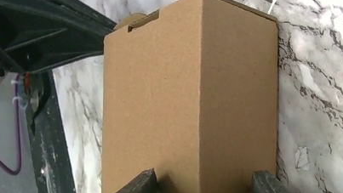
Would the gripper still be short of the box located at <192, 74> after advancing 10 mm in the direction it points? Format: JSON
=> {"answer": true}
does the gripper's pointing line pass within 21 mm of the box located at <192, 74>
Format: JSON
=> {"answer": false}
